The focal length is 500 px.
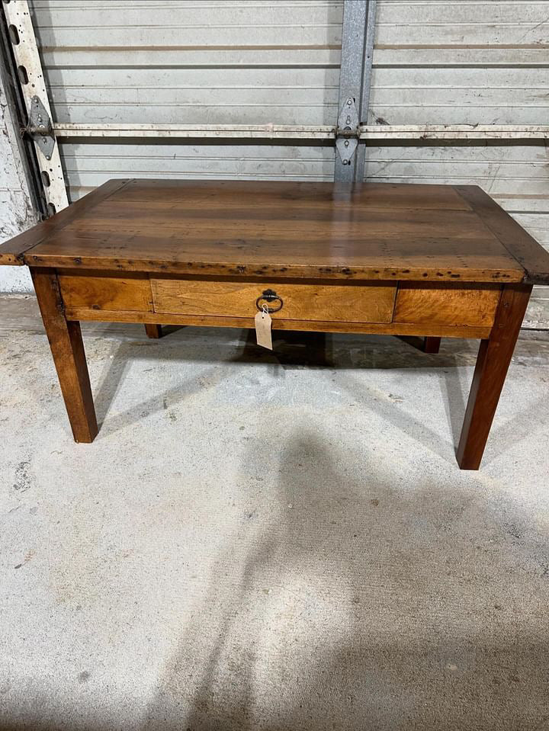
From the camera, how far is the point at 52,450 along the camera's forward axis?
1784mm

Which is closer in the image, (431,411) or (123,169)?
(431,411)

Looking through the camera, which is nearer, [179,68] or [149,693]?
[149,693]

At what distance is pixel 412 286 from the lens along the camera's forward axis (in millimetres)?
1394

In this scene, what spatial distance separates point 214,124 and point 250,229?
103 cm

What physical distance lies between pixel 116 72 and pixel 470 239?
6.01 feet

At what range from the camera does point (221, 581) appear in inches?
52.4

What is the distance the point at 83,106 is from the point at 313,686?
2539 millimetres

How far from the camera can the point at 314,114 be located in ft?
7.46

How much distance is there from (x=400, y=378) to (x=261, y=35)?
162 centimetres

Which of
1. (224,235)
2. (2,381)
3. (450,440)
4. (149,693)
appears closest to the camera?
(149,693)

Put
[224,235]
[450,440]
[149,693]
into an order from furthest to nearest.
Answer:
1. [450,440]
2. [224,235]
3. [149,693]

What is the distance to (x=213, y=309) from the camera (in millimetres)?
1502

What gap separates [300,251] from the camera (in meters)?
1.41

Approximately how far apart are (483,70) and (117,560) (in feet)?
7.73

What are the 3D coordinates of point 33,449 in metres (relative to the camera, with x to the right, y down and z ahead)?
(-0.87, 0.30, 1.79)

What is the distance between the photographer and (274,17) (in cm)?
214

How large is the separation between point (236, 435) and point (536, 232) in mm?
1765

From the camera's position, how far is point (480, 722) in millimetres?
1043

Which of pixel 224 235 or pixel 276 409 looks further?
pixel 276 409

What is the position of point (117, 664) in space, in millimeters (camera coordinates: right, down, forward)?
(-361, 689, 1146)

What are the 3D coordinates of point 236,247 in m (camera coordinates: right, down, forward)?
(-0.11, -0.34, 1.45)

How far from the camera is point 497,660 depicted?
1.15 m
